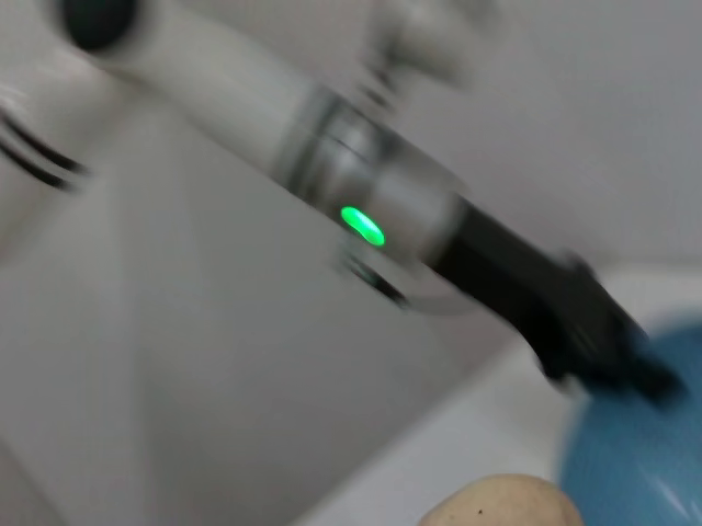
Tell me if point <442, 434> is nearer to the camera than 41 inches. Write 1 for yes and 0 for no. 1
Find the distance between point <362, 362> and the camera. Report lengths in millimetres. Its depth is about 965 millimetres.
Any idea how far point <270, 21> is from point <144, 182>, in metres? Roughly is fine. Estimated: 0.26 metres.
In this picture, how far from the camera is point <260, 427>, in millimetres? That's 1057 millimetres.
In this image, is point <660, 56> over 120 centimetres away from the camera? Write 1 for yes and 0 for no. 0
